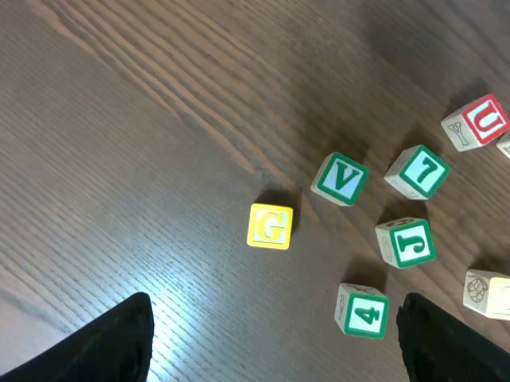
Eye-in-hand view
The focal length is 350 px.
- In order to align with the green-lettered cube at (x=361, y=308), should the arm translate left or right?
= right
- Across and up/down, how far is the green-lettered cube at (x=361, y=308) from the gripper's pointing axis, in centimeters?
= 6.4 to the right, 11.2 down
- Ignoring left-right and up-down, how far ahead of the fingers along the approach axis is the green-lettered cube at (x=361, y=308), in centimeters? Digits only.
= 11.5
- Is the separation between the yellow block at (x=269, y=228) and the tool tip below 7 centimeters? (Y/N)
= N
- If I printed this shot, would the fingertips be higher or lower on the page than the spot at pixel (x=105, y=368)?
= higher
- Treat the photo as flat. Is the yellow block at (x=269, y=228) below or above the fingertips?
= above
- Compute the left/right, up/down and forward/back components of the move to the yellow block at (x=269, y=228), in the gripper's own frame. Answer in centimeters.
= 0.2 to the left, 5.9 down, 13.8 forward
